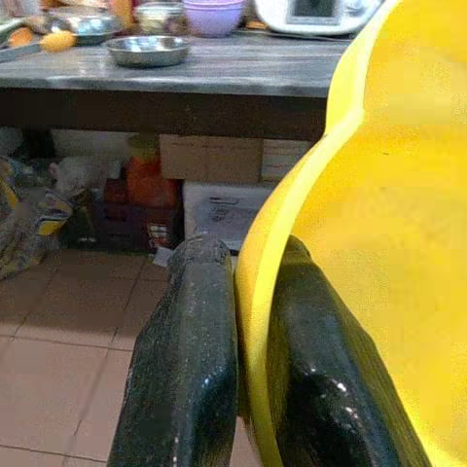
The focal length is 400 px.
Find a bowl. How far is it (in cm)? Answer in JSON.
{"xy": [208, 21], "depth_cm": 88.5}
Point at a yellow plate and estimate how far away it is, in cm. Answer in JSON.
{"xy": [397, 203], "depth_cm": 13.3}
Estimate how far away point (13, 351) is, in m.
1.039
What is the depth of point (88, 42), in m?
0.842
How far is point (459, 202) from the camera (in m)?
0.137
